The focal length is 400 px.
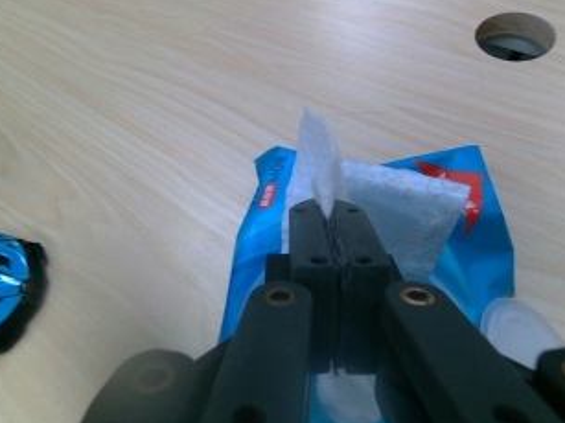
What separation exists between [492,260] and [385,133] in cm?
11.3

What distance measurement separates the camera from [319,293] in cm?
8.0

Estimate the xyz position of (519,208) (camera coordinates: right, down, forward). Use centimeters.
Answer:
(12.4, -0.1, 20.6)

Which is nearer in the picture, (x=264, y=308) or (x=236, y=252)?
(x=264, y=308)

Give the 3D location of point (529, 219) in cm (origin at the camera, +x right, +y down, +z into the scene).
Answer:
(12.7, 0.4, 20.2)

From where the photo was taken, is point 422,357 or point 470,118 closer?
point 422,357

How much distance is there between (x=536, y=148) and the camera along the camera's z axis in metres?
0.221

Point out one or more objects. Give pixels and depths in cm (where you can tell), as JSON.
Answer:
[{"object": "pack", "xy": [468, 252], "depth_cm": 15.3}, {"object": "white wipe", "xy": [317, 159]}]

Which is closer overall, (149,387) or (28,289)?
(149,387)

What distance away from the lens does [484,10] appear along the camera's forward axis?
28.2cm

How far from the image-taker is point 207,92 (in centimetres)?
29.9

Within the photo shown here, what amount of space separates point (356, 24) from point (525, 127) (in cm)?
14.6

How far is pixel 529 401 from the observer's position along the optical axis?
4.8cm

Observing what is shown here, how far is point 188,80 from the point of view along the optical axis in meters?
0.310

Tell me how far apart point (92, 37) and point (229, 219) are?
0.251 metres

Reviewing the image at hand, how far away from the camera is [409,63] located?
27.2 cm

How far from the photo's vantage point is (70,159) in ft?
0.961

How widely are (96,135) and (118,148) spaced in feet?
0.089
